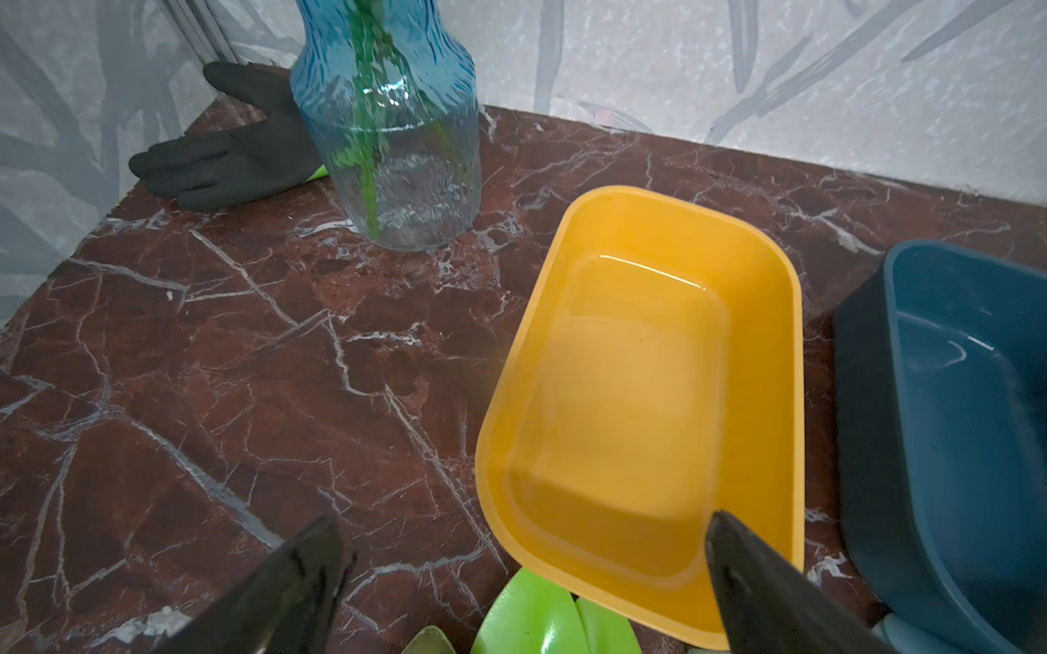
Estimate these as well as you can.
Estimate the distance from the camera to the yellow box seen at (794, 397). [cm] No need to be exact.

21 centimetres

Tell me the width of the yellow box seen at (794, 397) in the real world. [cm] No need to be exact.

17 centimetres

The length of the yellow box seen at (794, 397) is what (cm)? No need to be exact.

25 centimetres

